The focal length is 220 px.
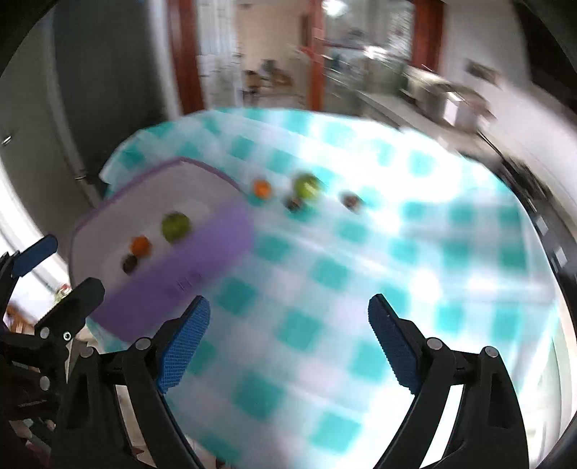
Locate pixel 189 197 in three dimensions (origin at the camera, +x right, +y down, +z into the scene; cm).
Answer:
(-25.5, -11.0, 51.8)

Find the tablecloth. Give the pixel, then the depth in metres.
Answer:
(361, 289), 0.361 metres

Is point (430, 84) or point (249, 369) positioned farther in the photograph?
point (430, 84)

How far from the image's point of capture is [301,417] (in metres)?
0.23

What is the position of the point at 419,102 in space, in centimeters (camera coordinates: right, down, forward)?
(59.5, -62.7, 74.2)

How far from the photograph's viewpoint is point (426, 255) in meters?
0.36

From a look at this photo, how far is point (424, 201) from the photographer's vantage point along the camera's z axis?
436mm

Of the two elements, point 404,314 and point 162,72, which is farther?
point 162,72

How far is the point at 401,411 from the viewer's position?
0.22m

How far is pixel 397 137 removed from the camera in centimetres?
41.8

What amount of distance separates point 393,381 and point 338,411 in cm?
9.3

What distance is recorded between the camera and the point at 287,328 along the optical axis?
318mm

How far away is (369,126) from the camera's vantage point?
441 millimetres

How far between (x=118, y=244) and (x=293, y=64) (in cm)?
236.8

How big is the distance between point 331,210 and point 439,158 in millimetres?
287

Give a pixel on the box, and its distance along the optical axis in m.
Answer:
(188, 278), 0.323 m

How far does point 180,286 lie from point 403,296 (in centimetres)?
37.7

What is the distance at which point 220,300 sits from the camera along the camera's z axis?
1.139 ft

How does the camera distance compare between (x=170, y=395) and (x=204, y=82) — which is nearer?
(x=170, y=395)
